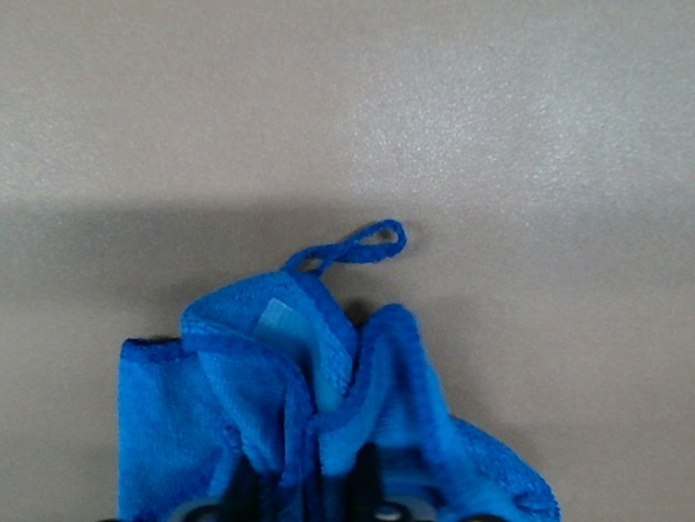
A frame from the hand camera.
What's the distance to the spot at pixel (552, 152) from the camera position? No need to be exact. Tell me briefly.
The spot at pixel (552, 152) sits about 15 cm away.

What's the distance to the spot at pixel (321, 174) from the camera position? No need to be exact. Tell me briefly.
The spot at pixel (321, 174) sits about 15 cm away.

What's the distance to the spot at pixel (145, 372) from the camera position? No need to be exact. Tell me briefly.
The spot at pixel (145, 372) sits about 14 cm away.

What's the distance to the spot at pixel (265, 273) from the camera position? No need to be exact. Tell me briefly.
The spot at pixel (265, 273) sits about 14 cm away.

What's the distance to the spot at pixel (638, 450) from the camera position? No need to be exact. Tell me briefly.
The spot at pixel (638, 450) sits about 16 cm away.

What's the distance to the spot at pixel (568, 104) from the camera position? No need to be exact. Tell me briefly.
The spot at pixel (568, 104) sits about 14 cm away.

